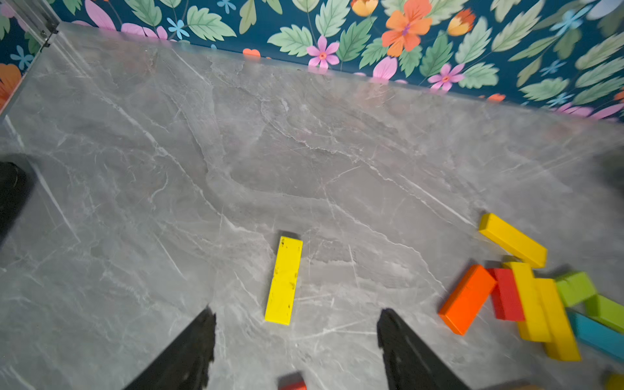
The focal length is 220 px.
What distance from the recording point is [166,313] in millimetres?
241

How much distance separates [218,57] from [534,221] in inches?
23.11

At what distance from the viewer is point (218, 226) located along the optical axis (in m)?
0.280

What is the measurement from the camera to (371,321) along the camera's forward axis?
265 mm

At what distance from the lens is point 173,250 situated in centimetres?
26.3

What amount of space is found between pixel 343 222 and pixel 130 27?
0.468 metres

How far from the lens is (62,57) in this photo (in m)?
0.337

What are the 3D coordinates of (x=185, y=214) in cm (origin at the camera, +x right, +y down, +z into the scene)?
(-14.9, 2.2, 27.9)

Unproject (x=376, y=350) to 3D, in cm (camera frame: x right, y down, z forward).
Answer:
(8.7, 16.9, 25.4)

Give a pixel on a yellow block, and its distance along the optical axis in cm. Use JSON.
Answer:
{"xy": [284, 280], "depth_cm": 25.5}

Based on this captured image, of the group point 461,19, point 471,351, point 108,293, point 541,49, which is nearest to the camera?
point 108,293

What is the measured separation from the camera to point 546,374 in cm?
27.3

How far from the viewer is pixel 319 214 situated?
30.4 centimetres

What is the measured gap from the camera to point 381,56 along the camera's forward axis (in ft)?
1.259

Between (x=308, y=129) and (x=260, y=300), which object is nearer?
(x=260, y=300)

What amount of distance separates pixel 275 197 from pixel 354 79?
0.893 feet

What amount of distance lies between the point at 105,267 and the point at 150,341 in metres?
0.095

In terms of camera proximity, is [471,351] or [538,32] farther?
[538,32]
